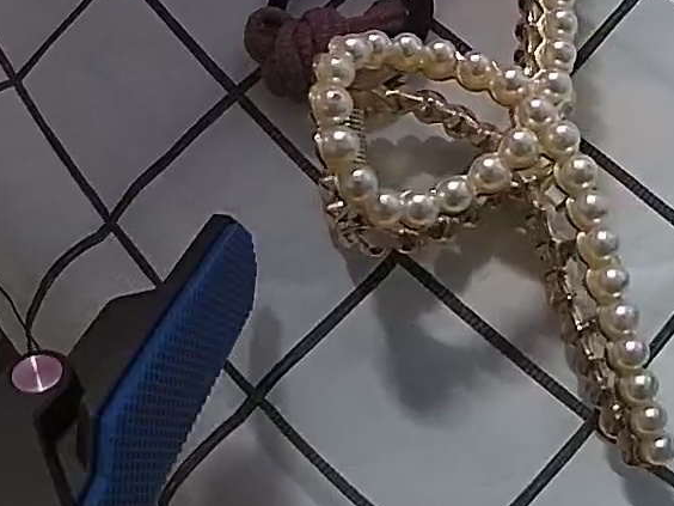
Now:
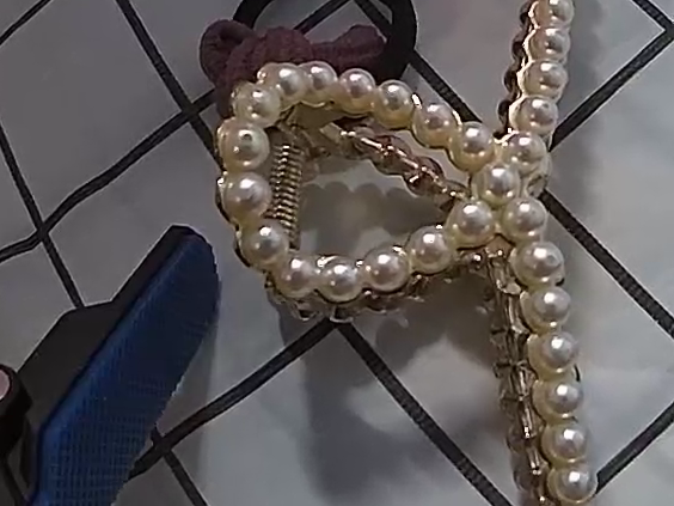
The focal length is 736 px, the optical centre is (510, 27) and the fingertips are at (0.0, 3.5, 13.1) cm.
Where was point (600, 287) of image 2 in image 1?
[619, 199]
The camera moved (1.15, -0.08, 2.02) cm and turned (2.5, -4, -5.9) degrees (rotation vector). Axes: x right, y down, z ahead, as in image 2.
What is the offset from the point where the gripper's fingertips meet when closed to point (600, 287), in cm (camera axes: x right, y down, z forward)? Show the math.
Same point in image 1: (619, 199)
Lens distortion: noticeable, but triangulation still works here
Corrected for the turn = (619, 199) rotated by (-2.5, 4, 5.9) degrees = (653, 249)
Parallax in x = 653 − 600 = 53 px
Pixels from centre = 653 − 510 = 143 px
Depth = (focal length × move right − pixels from centre × move ahead) / parallax = (736 × 1.15 − 143 × 2.02) / 53 = (846.4 − 288.86) / 53 = 557.54 / 53 = 10.5 cm
Right of the camera ≈ 1.4 cm
Down from the camera ≈ 3.9 cm
From the fingertips = (right, down, depth) − fingertips = (1.4, 3.9, 10.5) − (0.0, 3.5, 13.1) = (1.4, 0.4, -2.6) cm
Would closing now pinch that exact spot? maybe
